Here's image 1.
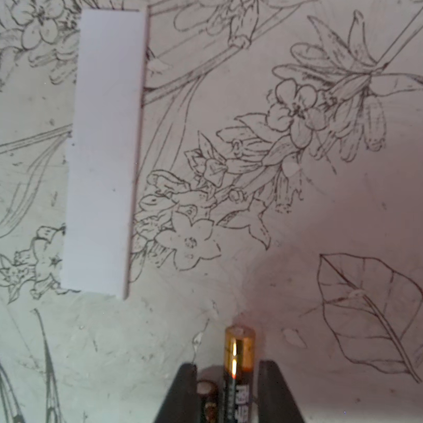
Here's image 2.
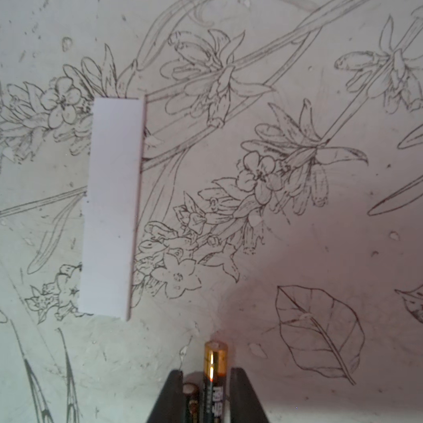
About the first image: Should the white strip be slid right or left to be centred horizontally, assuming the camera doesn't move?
right
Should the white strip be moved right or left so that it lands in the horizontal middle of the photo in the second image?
right
